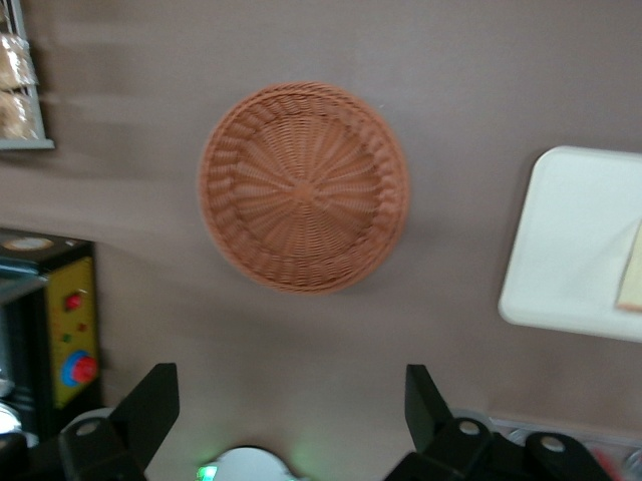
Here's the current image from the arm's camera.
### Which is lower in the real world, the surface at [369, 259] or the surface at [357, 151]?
the surface at [357, 151]

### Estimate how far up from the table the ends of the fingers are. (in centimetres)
44.5 centimetres

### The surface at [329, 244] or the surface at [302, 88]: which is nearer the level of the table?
the surface at [329, 244]

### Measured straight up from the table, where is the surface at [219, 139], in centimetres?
5.3 centimetres

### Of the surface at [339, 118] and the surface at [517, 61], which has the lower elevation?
the surface at [517, 61]

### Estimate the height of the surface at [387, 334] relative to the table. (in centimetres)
0.0 centimetres

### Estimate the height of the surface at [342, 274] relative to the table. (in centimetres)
4.3 centimetres

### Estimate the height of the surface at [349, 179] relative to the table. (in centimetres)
1.5 centimetres

